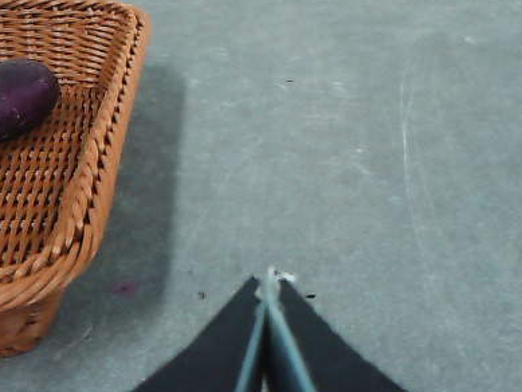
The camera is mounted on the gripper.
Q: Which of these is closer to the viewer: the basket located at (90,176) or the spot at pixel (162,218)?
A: the basket located at (90,176)
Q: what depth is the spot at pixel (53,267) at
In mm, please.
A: 214 mm
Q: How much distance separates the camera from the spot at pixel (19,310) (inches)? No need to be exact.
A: 9 in
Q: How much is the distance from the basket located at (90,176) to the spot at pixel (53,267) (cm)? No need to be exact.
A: 5 cm
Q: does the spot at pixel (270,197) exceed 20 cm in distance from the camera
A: yes
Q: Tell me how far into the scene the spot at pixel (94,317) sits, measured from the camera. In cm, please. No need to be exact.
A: 28 cm
